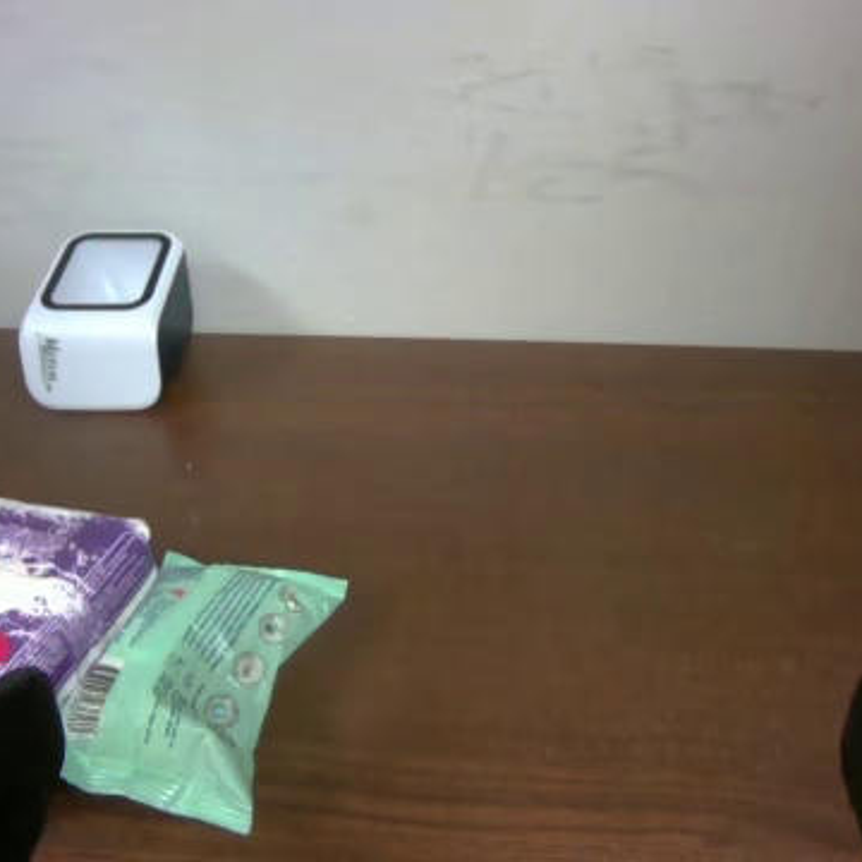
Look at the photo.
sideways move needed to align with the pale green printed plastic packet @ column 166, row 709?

Left: 9.2 cm.

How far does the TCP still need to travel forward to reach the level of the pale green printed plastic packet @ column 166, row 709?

12.2 cm.

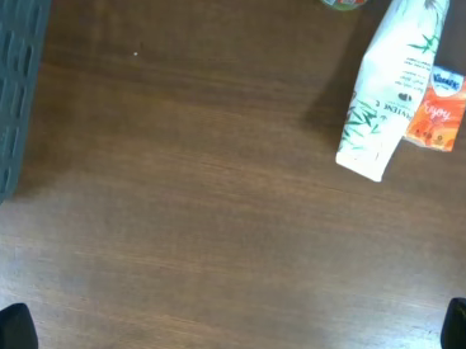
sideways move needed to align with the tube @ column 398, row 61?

Right: 14.6 cm.

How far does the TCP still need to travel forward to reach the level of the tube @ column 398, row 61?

32.9 cm.

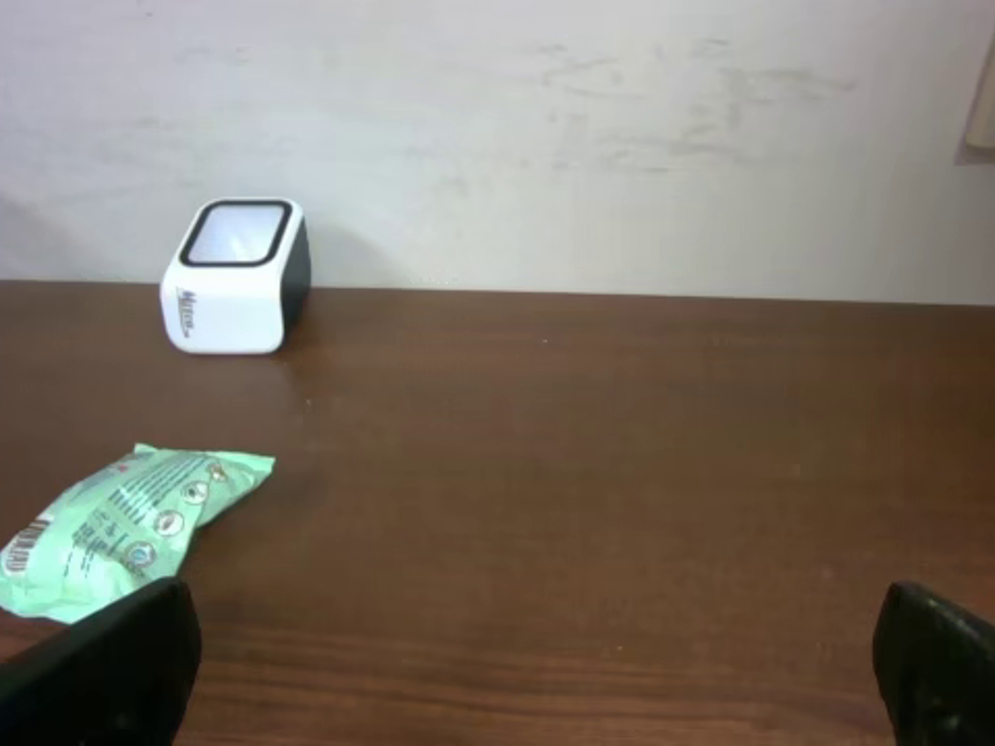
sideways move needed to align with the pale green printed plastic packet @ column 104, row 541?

Left: 17.1 cm.

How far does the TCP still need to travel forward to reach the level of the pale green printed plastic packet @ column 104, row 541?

14.2 cm.

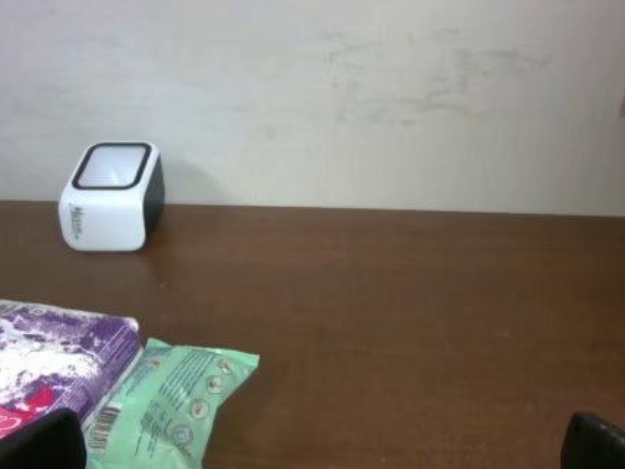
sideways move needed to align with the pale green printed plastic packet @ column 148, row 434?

Left: 9.2 cm.

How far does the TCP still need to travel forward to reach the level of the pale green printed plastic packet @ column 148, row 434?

12.2 cm.

